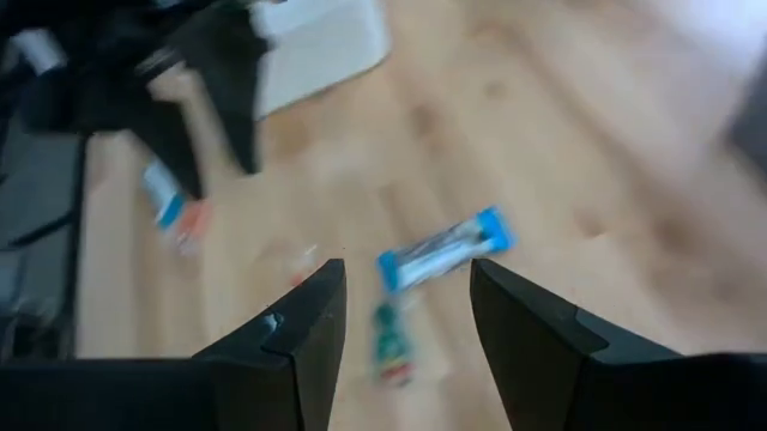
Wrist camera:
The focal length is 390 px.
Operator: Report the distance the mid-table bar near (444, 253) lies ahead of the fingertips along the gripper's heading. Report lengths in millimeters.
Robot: Around 154 millimeters forward.
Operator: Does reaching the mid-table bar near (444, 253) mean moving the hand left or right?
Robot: I'd say right.
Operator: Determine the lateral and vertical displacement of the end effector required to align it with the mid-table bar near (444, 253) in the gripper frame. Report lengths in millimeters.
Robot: It's 33 millimeters right and 69 millimeters down in the gripper's frame.
